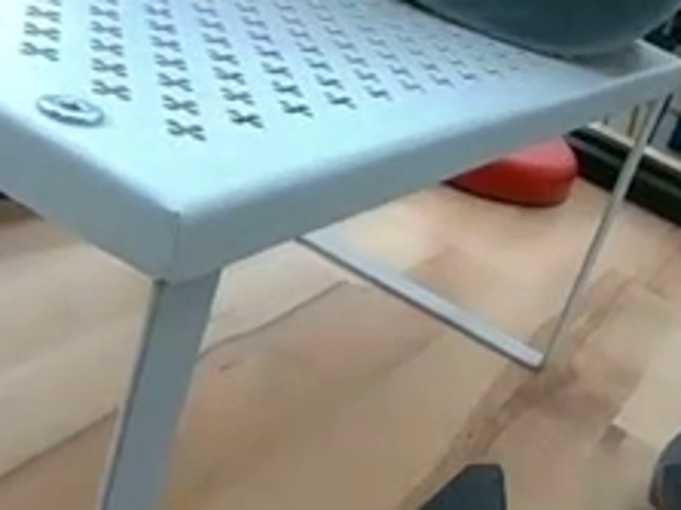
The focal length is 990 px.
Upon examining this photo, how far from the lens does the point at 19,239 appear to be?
458 millimetres

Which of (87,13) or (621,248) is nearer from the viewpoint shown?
(87,13)

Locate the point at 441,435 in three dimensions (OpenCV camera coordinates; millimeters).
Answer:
(42, 73, 398)

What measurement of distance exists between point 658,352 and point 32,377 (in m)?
0.33

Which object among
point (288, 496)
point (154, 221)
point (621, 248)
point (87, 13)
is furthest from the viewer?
point (621, 248)

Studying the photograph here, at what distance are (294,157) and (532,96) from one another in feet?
0.35

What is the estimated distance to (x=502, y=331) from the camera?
0.50 metres

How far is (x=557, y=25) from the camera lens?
1.029ft

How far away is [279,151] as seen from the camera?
0.18 metres

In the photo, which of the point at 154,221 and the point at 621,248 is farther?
the point at 621,248

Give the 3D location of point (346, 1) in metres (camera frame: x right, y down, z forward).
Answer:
(0.003, -0.073, 0.294)

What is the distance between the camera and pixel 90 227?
0.15m

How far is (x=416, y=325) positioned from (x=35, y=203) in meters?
0.34

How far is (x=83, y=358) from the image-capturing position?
391 mm

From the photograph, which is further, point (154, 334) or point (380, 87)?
point (380, 87)

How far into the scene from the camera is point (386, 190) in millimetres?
196

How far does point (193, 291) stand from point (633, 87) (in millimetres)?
208

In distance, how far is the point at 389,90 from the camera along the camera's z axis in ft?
0.75

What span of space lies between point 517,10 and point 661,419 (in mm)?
239

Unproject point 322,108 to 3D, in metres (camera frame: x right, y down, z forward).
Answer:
(-0.003, -0.029, 0.204)

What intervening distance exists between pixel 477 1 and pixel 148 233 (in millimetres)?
194

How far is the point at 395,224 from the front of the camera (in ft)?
1.93

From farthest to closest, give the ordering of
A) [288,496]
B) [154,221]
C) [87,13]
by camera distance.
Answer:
1. [288,496]
2. [87,13]
3. [154,221]
